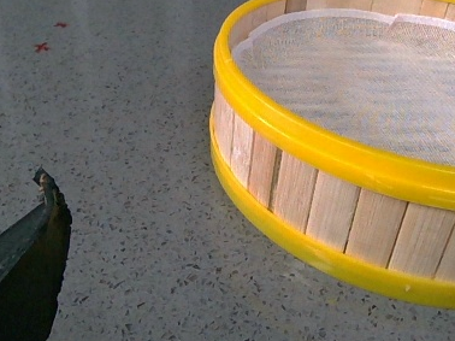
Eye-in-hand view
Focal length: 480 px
Are my finger tips less than 0.07 m off from the steamer basket near <320, 199>?
a) No
b) Yes
a)
